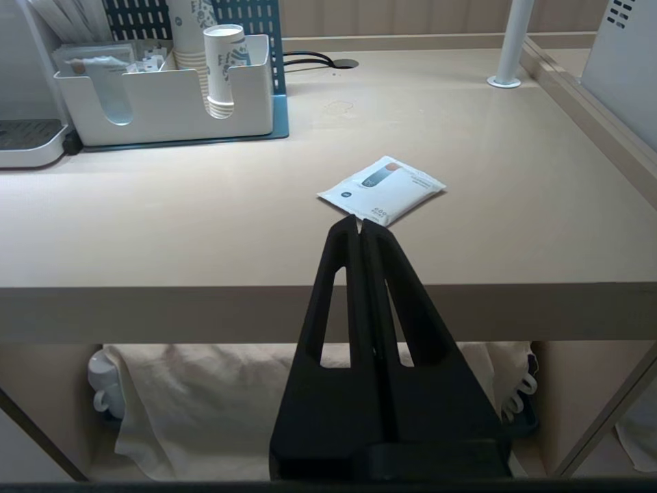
Which is farther from the spot the photo was taken from, the point at x=622, y=333 or the point at x=242, y=111? point at x=242, y=111
Depth estimate for the point at x=417, y=184, please. Report lengths in centimeters. Digits only. 53.9
Tell me the distance from the camera to the point at x=255, y=464. Report lengths in centimeters. Digits only. 77.6
What's the camera-distance offset of the point at x=482, y=70 beyond the point at x=234, y=100 in centimeters? Digits only. 22.5
